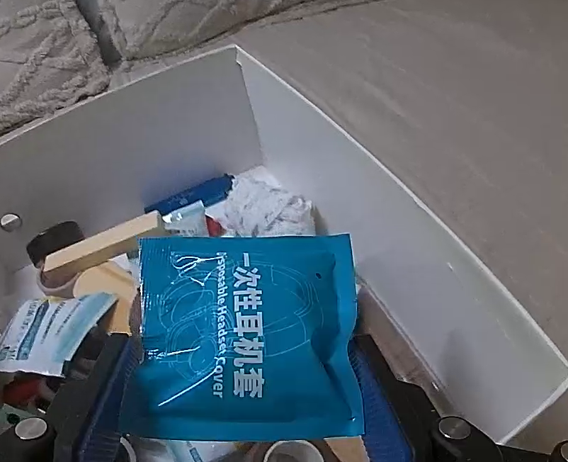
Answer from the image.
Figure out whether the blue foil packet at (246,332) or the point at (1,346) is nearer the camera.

blue foil packet at (246,332)

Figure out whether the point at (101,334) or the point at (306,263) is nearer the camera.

point at (306,263)

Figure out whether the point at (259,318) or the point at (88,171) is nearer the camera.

point at (259,318)

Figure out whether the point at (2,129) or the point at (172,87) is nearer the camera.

point at (172,87)

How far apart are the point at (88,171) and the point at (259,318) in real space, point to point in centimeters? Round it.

26

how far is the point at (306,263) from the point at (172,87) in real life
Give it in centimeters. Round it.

23

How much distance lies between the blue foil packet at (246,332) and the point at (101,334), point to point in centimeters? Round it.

16

